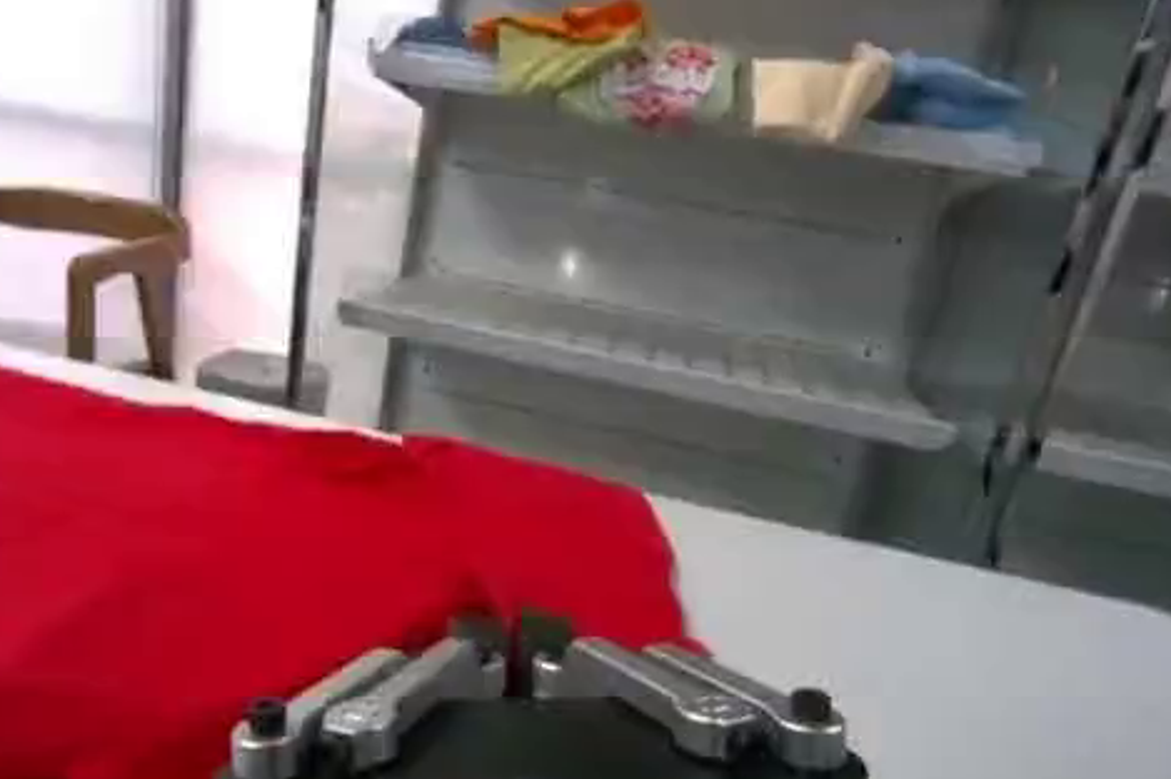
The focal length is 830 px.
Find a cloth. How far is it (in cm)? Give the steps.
Location: (812, 101)
Opposite edges: (745, 109), (888, 86)
Apparent size = √((888 - 745)² + (109 - 86)²) = 145 px
True size ≈ 17.0 cm
Distance = focal length · true size / apparent size = 830 · 17.0 / 145 = 97.3 cm
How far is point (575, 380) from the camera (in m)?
1.561
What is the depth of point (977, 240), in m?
1.300
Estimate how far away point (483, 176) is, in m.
1.535
